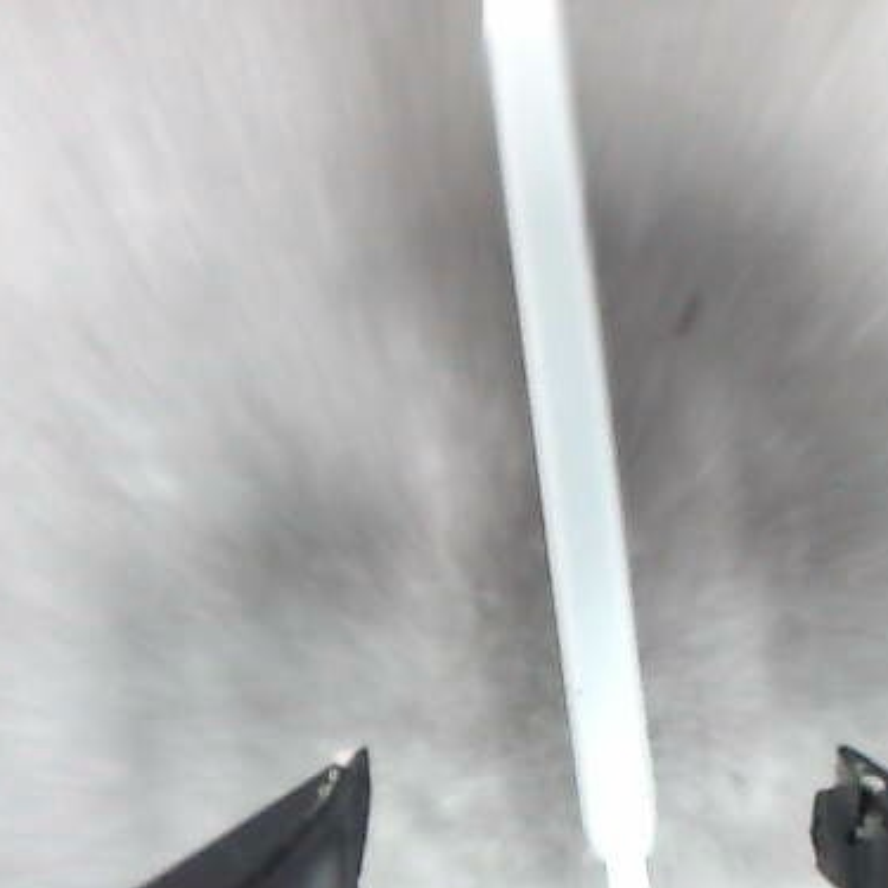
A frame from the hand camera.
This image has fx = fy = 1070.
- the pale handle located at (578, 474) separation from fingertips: 8.0 centimetres
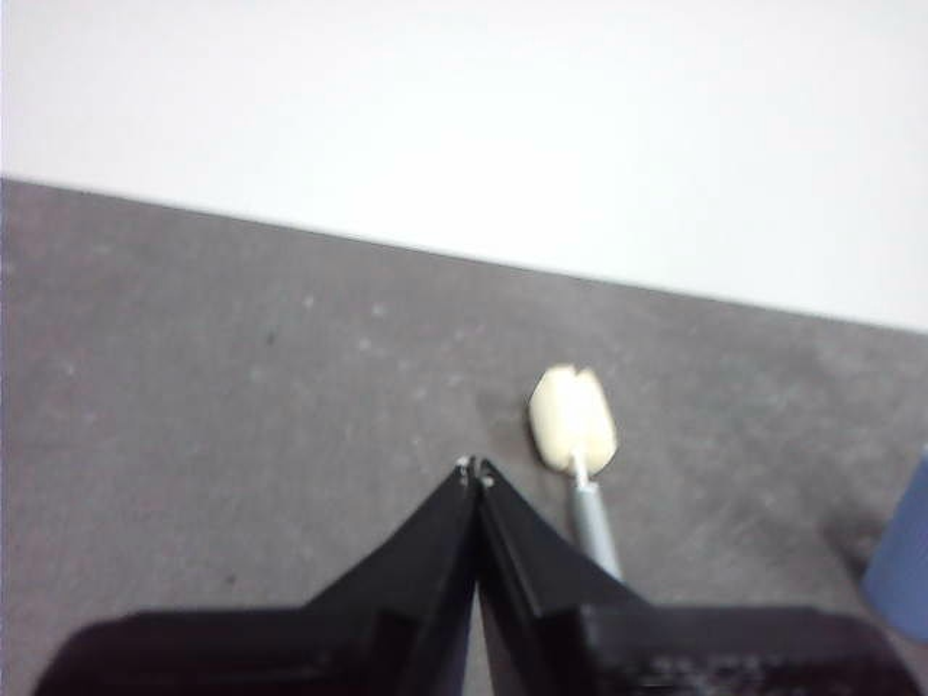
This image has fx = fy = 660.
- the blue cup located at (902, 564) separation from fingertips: 39.5 centimetres
